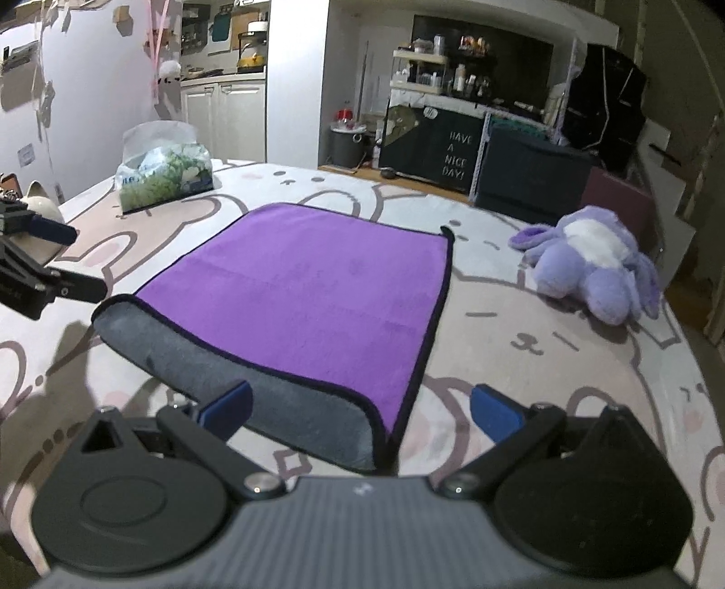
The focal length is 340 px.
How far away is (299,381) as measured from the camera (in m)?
0.234

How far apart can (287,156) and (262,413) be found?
7.586ft

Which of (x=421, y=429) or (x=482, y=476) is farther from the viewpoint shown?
(x=421, y=429)

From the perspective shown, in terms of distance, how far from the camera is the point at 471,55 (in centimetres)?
148.2

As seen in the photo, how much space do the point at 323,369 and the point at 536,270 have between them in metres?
0.274

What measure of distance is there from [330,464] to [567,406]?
8.16 inches

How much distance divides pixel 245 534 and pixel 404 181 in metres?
2.192

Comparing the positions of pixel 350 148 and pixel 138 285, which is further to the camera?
pixel 350 148

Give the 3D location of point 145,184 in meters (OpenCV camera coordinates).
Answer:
(-0.354, -0.202, 0.441)

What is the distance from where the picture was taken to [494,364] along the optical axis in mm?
285

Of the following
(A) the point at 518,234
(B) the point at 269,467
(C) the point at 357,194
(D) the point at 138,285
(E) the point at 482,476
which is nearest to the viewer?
(E) the point at 482,476

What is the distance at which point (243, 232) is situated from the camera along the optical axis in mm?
409

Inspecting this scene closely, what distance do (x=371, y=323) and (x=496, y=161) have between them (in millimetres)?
953

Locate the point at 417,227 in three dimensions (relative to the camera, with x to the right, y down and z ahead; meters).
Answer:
(0.078, -0.115, 0.471)

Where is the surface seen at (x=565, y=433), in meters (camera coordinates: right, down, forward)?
(0.058, 0.036, 0.079)

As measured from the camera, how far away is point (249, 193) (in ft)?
1.725

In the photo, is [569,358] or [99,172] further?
[99,172]

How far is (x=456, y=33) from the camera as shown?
1.603 metres

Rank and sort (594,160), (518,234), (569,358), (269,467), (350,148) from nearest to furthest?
(269,467), (569,358), (518,234), (594,160), (350,148)

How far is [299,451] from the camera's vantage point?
0.687 ft

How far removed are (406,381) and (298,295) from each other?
13.7cm

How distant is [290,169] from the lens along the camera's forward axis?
62.9 centimetres

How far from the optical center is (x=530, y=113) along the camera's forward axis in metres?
1.696
